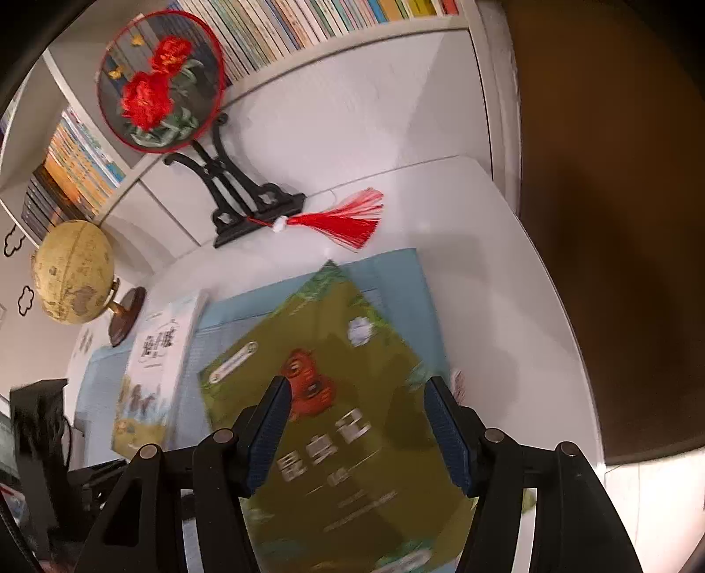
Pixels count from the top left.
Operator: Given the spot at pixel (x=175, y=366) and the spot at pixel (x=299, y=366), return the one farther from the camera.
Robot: The spot at pixel (x=175, y=366)
